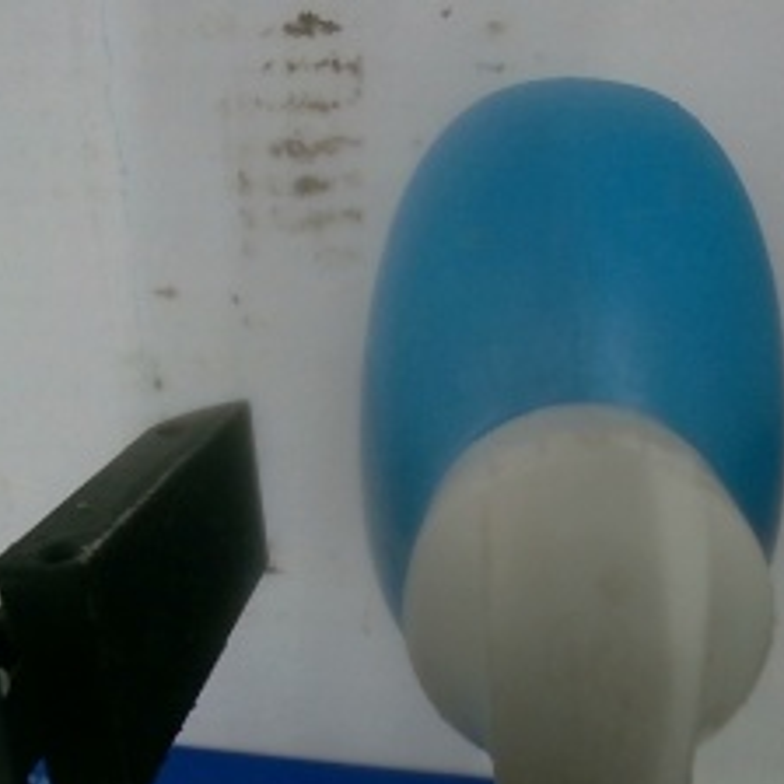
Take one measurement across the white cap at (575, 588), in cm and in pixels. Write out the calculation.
Actual size ≈ 3.0 cm
Endpoints: (484, 437), (689, 775)
Apparent size = √((689 - 484)² + (775 - 437)²) = 395 px
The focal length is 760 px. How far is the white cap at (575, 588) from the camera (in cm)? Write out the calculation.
Depth = focal length × actual size / apparent size = 760 × 3.0 / 395 = 5.8 cm
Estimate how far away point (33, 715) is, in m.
0.068
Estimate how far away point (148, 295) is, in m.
0.249
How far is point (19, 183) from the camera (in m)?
0.241
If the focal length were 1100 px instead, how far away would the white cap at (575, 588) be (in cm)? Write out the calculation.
Depth = focal length × actual size / apparent size = 1100 × 3.0 / 395 = 8.4 cm
